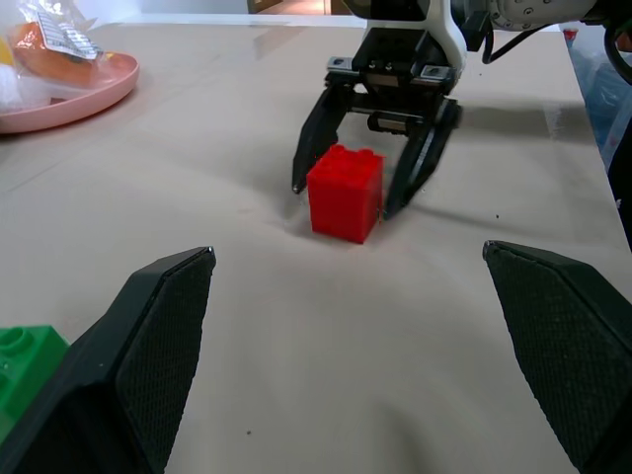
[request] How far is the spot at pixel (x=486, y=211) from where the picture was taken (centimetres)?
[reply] About 23 centimetres from the camera.
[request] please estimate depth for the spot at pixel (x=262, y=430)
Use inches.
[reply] I'd estimate 5 inches.
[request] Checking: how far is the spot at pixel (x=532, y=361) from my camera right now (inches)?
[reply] The depth is 3 inches.
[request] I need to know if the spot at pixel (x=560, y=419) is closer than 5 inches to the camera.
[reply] yes
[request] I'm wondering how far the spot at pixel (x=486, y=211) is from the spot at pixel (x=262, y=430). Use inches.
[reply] Just about 7 inches.
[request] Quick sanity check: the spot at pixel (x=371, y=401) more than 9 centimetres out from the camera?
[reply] yes
